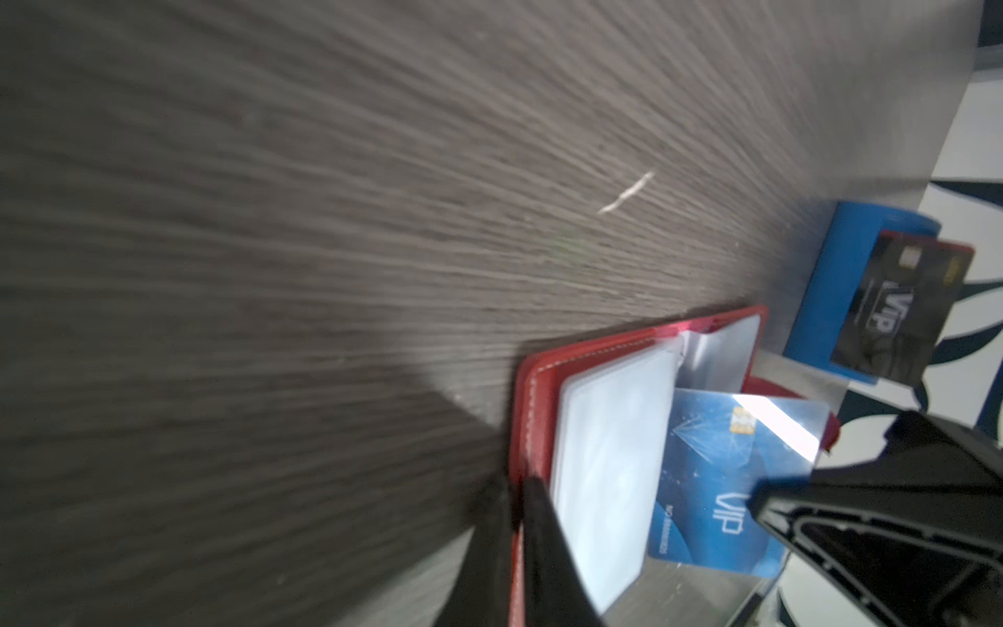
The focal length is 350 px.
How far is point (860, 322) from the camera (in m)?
0.222
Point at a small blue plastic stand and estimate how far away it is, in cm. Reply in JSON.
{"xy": [836, 282], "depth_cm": 22.3}
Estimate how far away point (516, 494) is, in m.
0.090
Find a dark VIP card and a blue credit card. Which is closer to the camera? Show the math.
Dark VIP card: at (891, 310), depth ≈ 21.7 cm
Blue credit card: at (716, 478), depth ≈ 13.2 cm
Depths: 13.2 < 21.7
Answer: blue credit card
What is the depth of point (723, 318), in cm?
14.6
